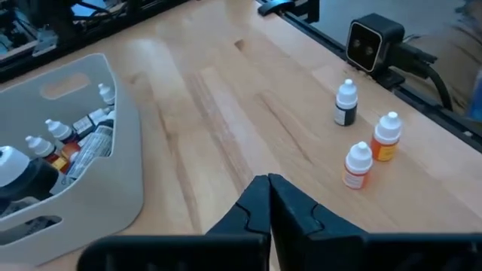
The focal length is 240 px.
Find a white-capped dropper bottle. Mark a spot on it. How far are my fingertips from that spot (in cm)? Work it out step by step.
Where the fingertips would meet: at (265, 180), depth ≈ 11.0 cm
White-capped dropper bottle: at (347, 97), depth ≈ 20.5 cm
Ahead = object depth − fingertip depth = 20.5 − 11.0 = 9.5 cm
Right of the fingertips ≈ 7.8 cm
Down from the fingertips ≈ -5.3 cm
Straight-line distance = √(ahead² + right² + down²) = √(9.5² + 7.8² + (-5.3)²) = 13.4 cm
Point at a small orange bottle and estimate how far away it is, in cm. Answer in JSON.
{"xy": [387, 132], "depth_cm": 17.6}
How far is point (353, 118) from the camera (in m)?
0.225
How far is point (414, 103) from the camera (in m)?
0.226
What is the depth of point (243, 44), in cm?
36.6
